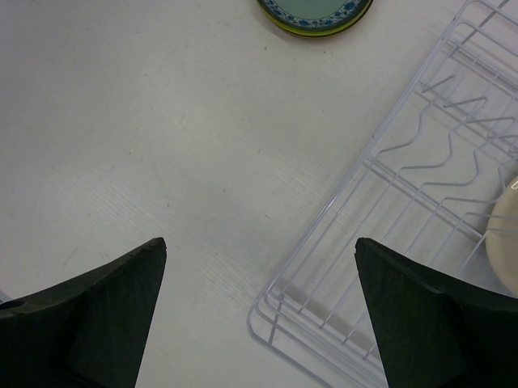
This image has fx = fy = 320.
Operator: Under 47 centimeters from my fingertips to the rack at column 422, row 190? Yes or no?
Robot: yes
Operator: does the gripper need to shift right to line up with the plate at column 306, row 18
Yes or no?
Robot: yes
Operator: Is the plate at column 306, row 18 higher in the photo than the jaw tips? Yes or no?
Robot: yes
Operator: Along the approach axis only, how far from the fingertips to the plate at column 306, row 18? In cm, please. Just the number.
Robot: 32.8
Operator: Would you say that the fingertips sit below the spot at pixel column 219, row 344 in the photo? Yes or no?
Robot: no
